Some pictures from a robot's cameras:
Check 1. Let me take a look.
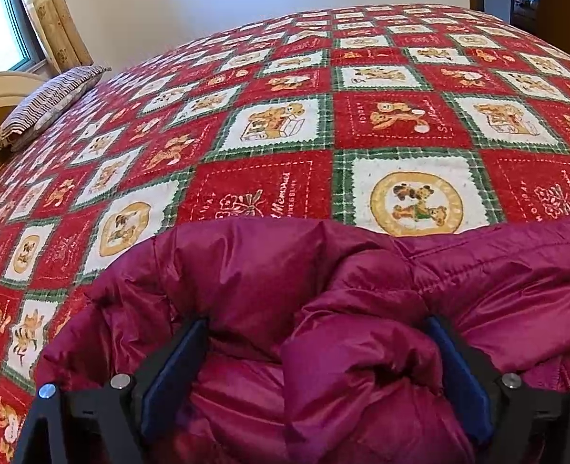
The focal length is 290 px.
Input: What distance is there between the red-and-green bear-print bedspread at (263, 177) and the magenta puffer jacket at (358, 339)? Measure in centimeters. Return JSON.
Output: {"answer_cm": 12.8}
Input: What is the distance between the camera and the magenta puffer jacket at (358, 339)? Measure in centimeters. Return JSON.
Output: {"answer_cm": 7.5}
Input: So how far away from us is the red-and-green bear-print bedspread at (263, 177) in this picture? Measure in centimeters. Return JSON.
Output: {"answer_cm": 18.1}
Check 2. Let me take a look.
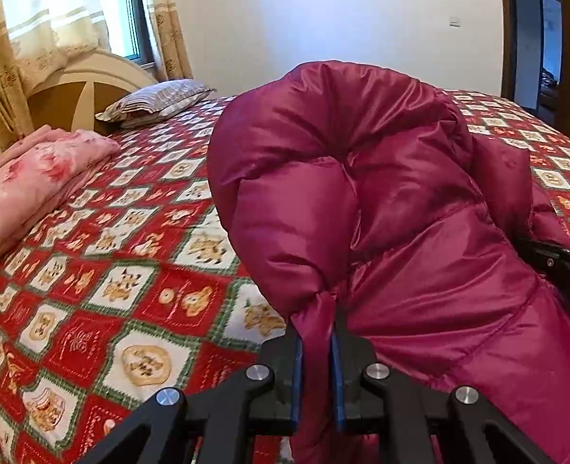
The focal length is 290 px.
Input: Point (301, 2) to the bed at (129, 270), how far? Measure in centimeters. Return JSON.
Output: {"answer_cm": 226.8}
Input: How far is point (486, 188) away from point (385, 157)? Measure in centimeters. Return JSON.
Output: {"answer_cm": 8.8}
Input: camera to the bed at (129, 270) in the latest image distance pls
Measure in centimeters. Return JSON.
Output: {"answer_cm": 34.4}
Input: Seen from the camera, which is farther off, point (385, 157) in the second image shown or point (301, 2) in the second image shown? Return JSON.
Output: {"answer": "point (301, 2) in the second image shown"}
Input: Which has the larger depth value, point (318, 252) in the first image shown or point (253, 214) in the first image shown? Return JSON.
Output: {"answer": "point (253, 214) in the first image shown"}
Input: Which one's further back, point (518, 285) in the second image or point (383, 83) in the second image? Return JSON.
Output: {"answer": "point (383, 83) in the second image"}
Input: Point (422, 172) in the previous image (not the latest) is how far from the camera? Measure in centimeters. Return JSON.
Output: {"answer_cm": 15.6}
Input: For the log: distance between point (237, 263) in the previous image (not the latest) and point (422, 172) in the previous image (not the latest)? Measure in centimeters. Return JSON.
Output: {"answer_cm": 12.1}
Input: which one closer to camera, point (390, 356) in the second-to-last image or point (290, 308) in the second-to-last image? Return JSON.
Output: {"answer": "point (390, 356) in the second-to-last image"}
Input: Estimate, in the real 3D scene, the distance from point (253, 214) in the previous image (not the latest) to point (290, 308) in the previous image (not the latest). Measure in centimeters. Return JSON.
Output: {"answer_cm": 7.5}
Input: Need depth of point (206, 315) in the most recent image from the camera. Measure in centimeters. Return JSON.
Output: {"answer_cm": 27.7}
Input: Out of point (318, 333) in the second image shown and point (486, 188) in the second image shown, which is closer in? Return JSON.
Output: {"answer": "point (318, 333) in the second image shown"}
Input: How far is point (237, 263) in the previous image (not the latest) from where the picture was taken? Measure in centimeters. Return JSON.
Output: {"answer_cm": 9.9}
